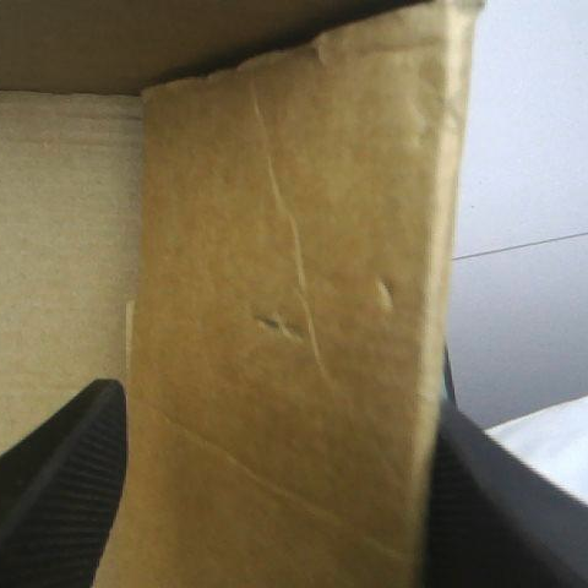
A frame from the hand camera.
Q: whats the distance gripper tips -> the cardboard box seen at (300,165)
A: 5.2 cm
